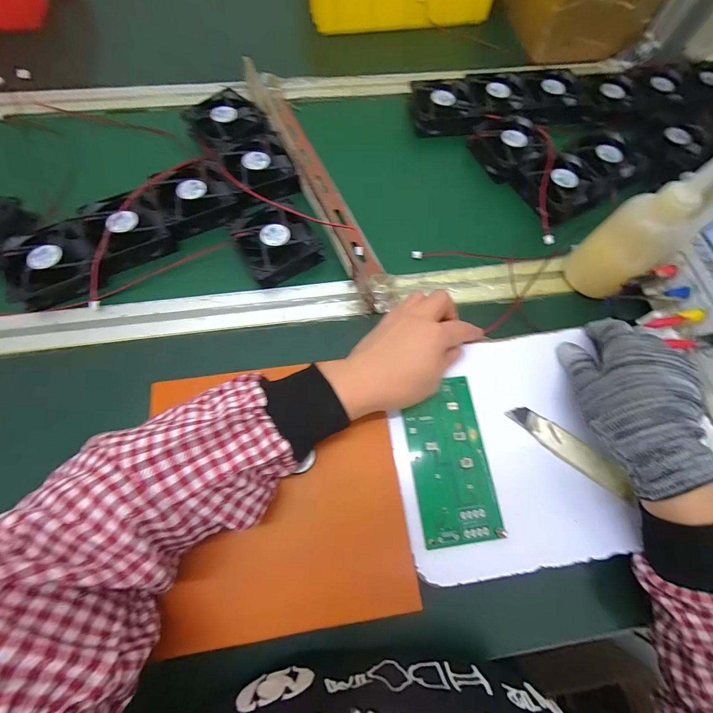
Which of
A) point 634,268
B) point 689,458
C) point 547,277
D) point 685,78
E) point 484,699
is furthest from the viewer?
point 685,78

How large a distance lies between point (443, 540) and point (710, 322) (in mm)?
312

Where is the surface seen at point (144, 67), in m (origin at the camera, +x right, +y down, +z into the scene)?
(-0.438, -0.595, 0.705)

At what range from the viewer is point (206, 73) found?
31.31 inches

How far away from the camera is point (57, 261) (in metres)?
0.347

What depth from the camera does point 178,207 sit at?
14.77 inches

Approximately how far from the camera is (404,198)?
54.6 cm

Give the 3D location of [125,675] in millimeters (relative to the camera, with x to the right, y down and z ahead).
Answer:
(-115, 159, 171)

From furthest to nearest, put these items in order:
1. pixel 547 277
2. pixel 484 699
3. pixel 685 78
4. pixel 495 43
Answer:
pixel 495 43 > pixel 685 78 > pixel 547 277 > pixel 484 699

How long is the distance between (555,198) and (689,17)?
35.4 centimetres

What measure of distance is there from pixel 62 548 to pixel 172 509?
0.053 metres

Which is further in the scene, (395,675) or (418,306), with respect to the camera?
(418,306)

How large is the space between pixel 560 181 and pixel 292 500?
18.03 inches

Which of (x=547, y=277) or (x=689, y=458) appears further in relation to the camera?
(x=547, y=277)

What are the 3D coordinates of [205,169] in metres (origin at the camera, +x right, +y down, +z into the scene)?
(-0.173, -0.214, 0.392)

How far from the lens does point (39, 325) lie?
352mm

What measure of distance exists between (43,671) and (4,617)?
0.030 metres

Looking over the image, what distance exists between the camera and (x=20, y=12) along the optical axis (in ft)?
1.532

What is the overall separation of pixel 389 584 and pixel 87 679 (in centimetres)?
18.1

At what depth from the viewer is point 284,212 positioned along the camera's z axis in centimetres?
37.6

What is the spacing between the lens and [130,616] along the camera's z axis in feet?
0.670

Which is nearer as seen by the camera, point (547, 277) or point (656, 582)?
point (656, 582)

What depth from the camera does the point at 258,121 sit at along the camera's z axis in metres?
0.435
